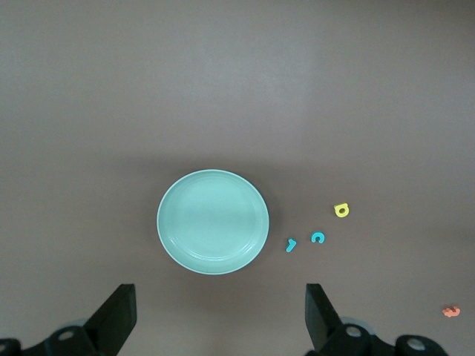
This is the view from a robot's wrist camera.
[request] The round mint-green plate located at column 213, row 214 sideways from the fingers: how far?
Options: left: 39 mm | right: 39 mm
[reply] left: 39 mm
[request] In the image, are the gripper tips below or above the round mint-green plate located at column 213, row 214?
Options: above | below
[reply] below
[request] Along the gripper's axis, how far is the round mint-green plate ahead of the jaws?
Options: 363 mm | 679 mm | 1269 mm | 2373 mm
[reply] 363 mm
